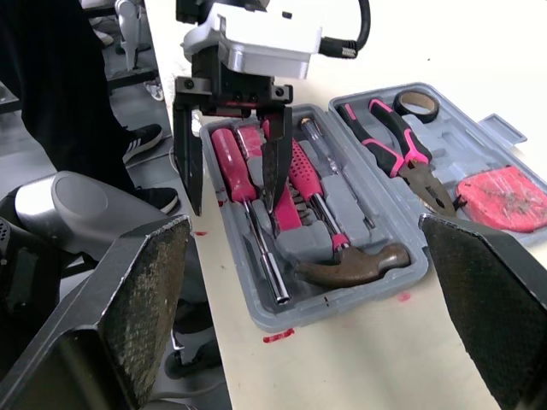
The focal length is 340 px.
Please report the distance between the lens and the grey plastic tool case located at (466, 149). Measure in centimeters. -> 29.8 centimeters.
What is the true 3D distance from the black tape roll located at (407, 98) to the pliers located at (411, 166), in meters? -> 0.104 meters.
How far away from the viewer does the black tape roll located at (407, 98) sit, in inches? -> 13.5 inches.
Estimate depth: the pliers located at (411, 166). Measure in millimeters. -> 277 millimeters.
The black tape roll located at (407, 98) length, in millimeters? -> 43 millimeters.
